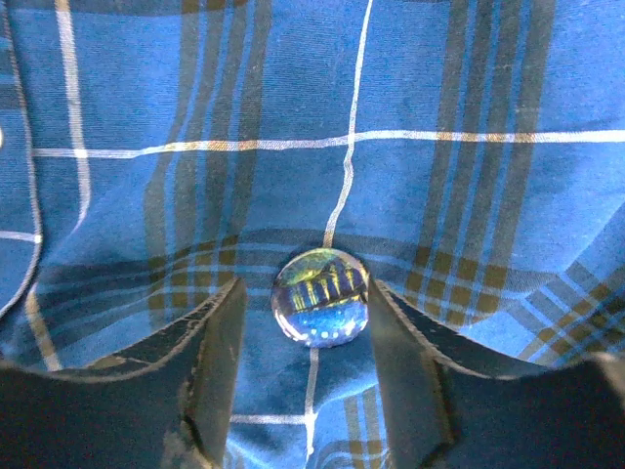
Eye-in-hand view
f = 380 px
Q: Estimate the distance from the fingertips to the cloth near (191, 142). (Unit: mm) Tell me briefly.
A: Something like 68 mm.
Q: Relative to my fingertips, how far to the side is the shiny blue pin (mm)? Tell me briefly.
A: It's 6 mm to the right.
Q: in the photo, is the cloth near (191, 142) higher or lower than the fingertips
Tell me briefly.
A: The cloth near (191, 142) is higher in the photo.
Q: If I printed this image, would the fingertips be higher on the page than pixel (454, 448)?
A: Yes.
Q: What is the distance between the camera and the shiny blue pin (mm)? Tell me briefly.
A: The shiny blue pin sits about 152 mm away.
